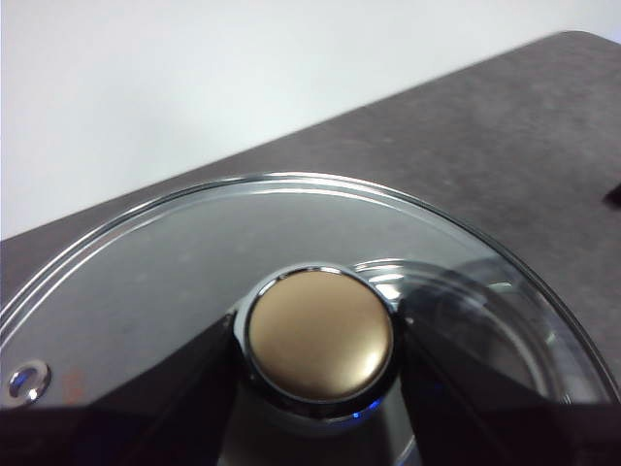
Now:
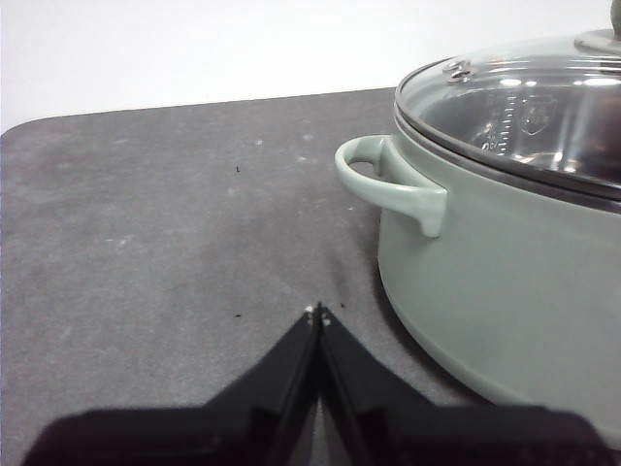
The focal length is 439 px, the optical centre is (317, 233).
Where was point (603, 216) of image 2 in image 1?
out of view
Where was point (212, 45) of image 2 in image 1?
[62, 170]
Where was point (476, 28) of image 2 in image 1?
[313, 86]
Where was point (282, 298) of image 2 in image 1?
out of view
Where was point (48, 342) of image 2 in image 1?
out of view
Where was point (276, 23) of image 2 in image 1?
[120, 135]
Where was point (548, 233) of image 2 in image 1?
out of view
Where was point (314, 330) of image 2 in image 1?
on the gripper
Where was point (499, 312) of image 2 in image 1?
out of view
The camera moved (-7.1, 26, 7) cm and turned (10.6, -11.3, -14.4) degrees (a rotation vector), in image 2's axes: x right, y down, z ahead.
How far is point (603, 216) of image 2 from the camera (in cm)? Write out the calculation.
Match in image 1: out of view, so can't triangulate
Depth by eye ≈ 14.6 cm
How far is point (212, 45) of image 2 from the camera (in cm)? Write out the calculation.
Match in image 1: (62, 170)
Lens distortion: small
Without the rotation = (62, 170) rotated by (-10.6, 11.3, 14.4) degrees = (181, 208)
Shift in y = 208 - 45 = 163 px
Pixels from centre = 208 - 233 = -25 px
Depth = (focal length * move down - pixels from centre * move ahead) / shift = (439 * 26 - (-25) * 7) / 163 = (11414 - (-175)) / 163 = 11589 / 163 = 71.1 cm
